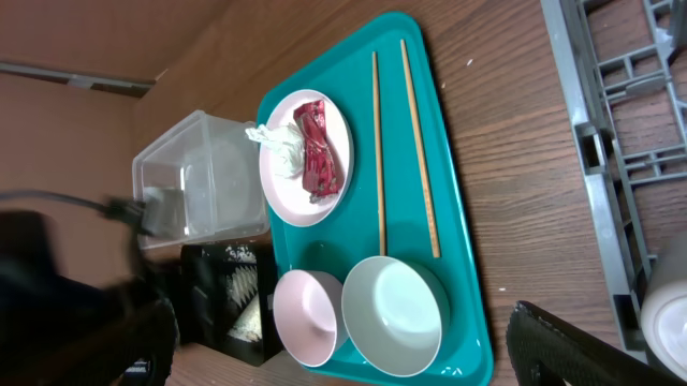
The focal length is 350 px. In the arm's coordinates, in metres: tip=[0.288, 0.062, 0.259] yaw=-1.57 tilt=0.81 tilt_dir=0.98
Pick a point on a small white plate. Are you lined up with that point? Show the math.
Small white plate: at (291, 197)
Going straight down, the gripper lands at: (546, 230)
Gap right in the picture ~ -0.328 m
Gap up in the picture ~ 0.020 m
Picture right, in the arm's axes = (cos(yaw), sin(yaw)) = (cos(-1.57), sin(-1.57)) = (0.001, -1.000)
Picture up, in the arm's axes = (-sin(yaw), cos(yaw)) = (1.000, 0.001)
Move = gap right * picture right + gap up * picture up = -0.328 * (0.001, -1.000) + 0.020 * (1.000, 0.001) = (0.020, 0.328) m
Goal = tip + move = (0.288, 0.062) + (0.020, 0.328) = (0.308, 0.390) m
Distance to move = sqrt(0.020**2 + 0.328**2) = 0.329 m
Lined up (within 0.02 m)? 0.329 >= 0.02, so no
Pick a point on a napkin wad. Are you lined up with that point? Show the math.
Napkin wad: at (287, 150)
Going straight down, the gripper lands at: (546, 230)
Gap right in the picture ~ -0.303 m
Gap up in the picture ~ 0.085 m
Picture right, in the arm's axes = (cos(yaw), sin(yaw)) = (cos(-1.57), sin(-1.57)) = (0.001, -1.000)
Picture up, in the arm's axes = (-sin(yaw), cos(yaw)) = (1.000, 0.001)
Move = gap right * picture right + gap up * picture up = -0.303 * (0.001, -1.000) + 0.085 * (1.000, 0.001) = (0.085, 0.303) m
Goal = tip + move = (0.288, 0.062) + (0.085, 0.303) = (0.373, 0.365) m
Distance to move = sqrt(0.085**2 + 0.303**2) = 0.315 m
Lined up (within 0.02 m)? 0.315 >= 0.02, so no
